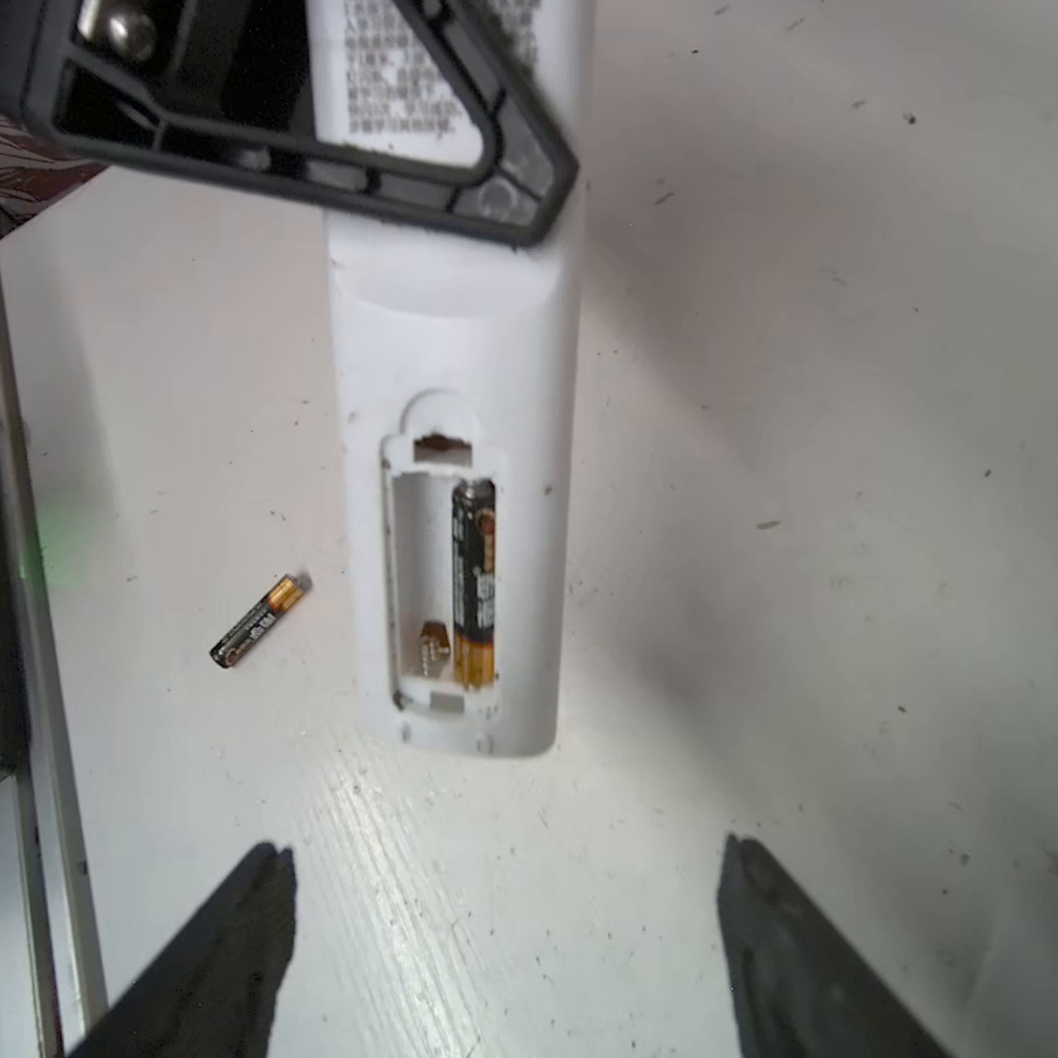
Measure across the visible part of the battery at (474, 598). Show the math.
Physical span ≈ 4.3 cm
Endpoints: (474, 479), (474, 688)
Apparent span = 688 − 479 = 209 px
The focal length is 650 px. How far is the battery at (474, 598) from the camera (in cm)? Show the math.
Distance = focal length × physical span ÷ apparent span = 650 × 4.3 ÷ 209 = 13.4 cm
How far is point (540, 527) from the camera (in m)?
0.128
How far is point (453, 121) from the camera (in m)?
0.106
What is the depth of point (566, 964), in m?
0.199
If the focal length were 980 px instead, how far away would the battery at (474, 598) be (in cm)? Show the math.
Distance = focal length × physical span ÷ apparent span = 980 × 4.3 ÷ 209 = 20.2 cm
